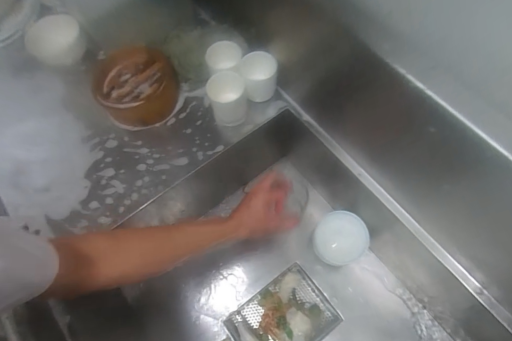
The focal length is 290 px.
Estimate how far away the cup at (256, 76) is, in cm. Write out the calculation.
Edges: (258, 50), (258, 102)
True size ~ 9.8 cm
Apparent size = 102 - 50 = 52 px
Distance from the camera = focal length * true size / apparent size = 290 * 9.8 / 52 = 54.7 cm
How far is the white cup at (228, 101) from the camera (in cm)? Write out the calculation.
Edges: (227, 70), (227, 126)
True size ~ 10.4 cm
Apparent size = 126 - 70 = 56 px
Distance from the camera = focal length * true size / apparent size = 290 * 10.4 / 56 = 53.9 cm
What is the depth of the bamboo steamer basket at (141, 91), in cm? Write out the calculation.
Edges: (92, 86), (180, 86)
True size ~ 17.1 cm
Apparent size = 180 - 92 = 88 px
Distance from the camera = focal length * true size / apparent size = 290 * 17.1 / 88 = 56.4 cm
